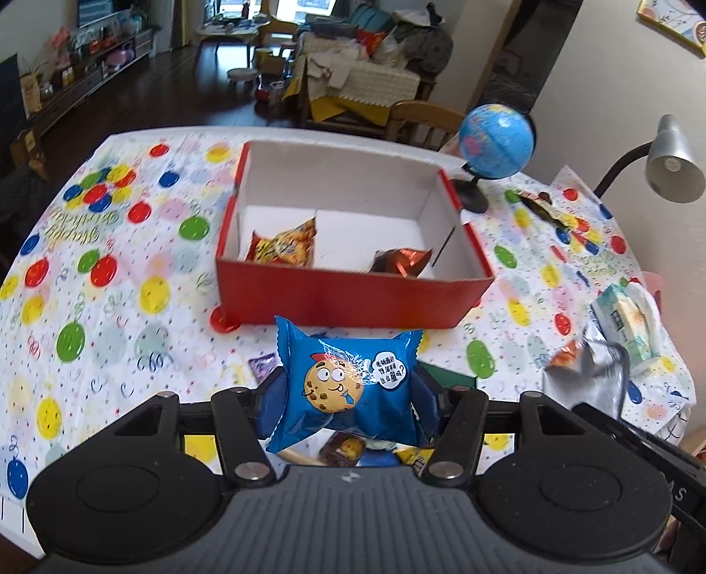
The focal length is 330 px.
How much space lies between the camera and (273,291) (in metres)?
0.304

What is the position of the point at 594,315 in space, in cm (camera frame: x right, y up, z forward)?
(46.5, -4.1, 50.1)

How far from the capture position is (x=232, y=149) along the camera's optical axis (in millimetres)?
550

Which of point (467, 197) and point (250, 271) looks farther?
point (467, 197)

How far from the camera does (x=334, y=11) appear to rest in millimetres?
3302

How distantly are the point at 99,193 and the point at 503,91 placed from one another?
3.859 metres

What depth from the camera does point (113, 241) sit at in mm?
367

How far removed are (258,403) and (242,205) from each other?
33.8 centimetres

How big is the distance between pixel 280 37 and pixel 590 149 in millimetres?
4358

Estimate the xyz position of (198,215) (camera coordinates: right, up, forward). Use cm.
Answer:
(-21.7, 11.3, 43.3)

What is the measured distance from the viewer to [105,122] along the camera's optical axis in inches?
71.63

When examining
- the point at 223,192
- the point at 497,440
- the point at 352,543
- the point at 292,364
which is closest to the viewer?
the point at 352,543

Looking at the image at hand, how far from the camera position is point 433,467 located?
0.198ft

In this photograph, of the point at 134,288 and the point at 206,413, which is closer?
the point at 206,413

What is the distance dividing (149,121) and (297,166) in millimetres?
2344

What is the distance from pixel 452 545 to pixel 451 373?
34.3cm

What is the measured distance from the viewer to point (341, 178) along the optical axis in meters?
0.451

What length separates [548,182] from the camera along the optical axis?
40.29 inches

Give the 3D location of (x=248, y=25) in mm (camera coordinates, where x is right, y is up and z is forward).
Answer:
(-1098, 2911, 2567)

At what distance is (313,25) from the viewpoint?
220.3cm

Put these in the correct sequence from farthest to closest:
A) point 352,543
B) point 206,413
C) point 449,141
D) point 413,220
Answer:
point 449,141 > point 413,220 > point 206,413 > point 352,543

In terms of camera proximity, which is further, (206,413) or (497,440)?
(497,440)

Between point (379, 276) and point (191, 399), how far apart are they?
0.717ft
